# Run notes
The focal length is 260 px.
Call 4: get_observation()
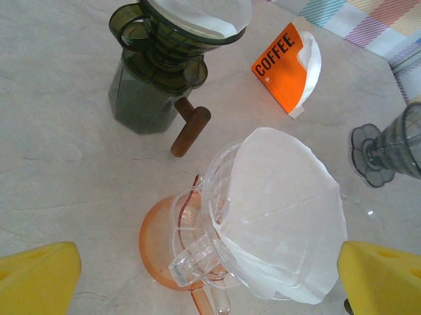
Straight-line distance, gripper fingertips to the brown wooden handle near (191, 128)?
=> 7.9 in
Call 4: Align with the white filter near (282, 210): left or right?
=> right
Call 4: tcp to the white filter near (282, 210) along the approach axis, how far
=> 3.5 in
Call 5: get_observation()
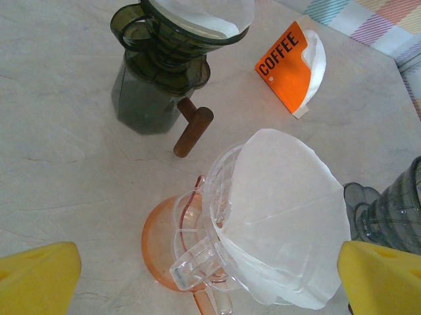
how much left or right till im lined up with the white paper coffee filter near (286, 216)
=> 2.3 in right
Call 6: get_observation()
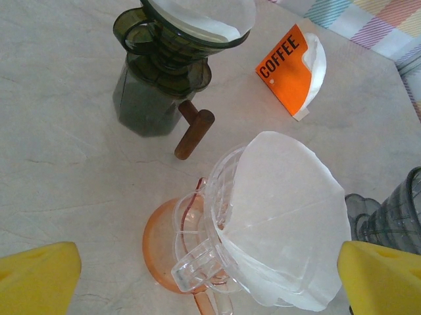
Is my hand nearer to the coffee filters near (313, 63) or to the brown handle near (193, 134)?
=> the brown handle
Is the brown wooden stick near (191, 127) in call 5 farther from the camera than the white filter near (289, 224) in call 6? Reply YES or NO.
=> YES
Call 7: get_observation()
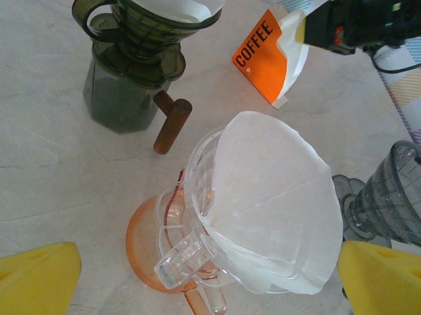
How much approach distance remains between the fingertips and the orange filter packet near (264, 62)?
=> 15.6 in
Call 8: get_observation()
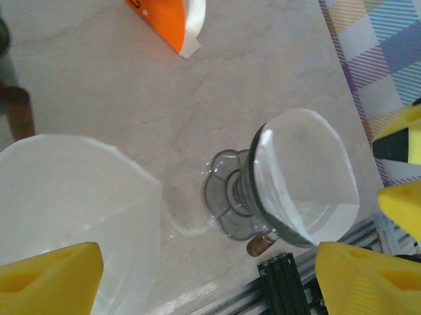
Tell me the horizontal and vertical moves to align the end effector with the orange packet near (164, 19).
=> 2.4 in left; 3.6 in up
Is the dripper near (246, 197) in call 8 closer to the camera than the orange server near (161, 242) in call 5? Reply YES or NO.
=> YES
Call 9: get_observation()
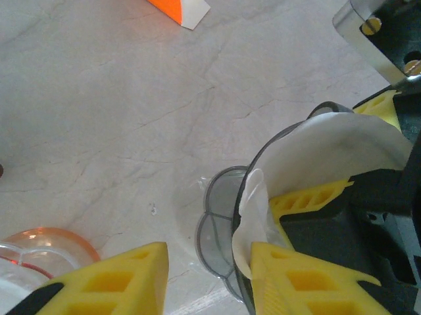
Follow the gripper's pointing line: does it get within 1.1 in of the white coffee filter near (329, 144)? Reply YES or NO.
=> NO
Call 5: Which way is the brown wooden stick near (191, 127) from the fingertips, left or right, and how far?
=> 0.6 in left
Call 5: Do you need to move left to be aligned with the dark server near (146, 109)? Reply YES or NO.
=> YES
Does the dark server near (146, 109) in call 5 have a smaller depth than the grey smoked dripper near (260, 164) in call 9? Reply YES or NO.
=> NO
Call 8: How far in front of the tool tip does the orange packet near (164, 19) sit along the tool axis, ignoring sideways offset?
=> 13.9 in
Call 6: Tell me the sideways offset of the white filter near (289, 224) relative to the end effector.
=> 2.4 in right
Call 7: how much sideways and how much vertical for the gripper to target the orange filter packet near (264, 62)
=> 3.9 in right; 1.1 in up
